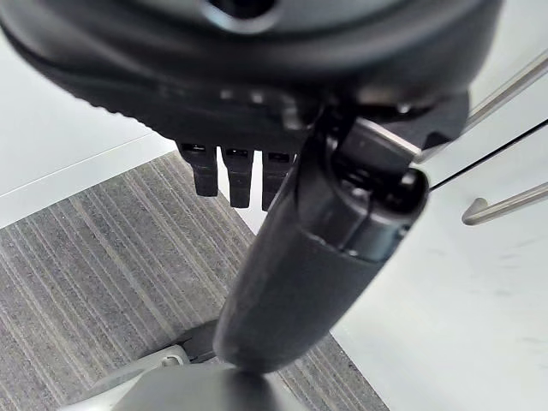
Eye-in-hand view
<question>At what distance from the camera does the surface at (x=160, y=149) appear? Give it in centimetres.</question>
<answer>I'd say 65 cm.</answer>
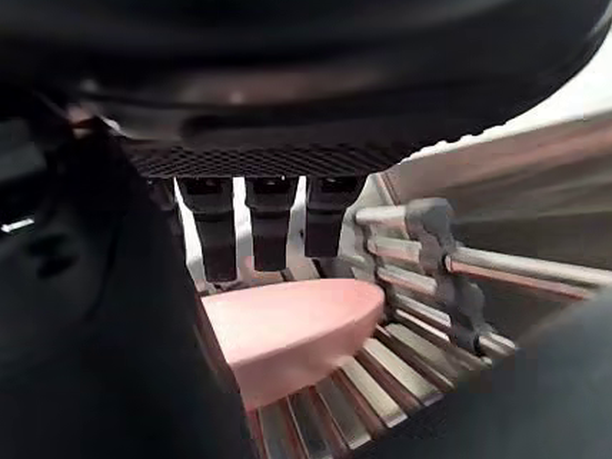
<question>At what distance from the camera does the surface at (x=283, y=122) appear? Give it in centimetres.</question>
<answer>I'd say 6 cm.</answer>
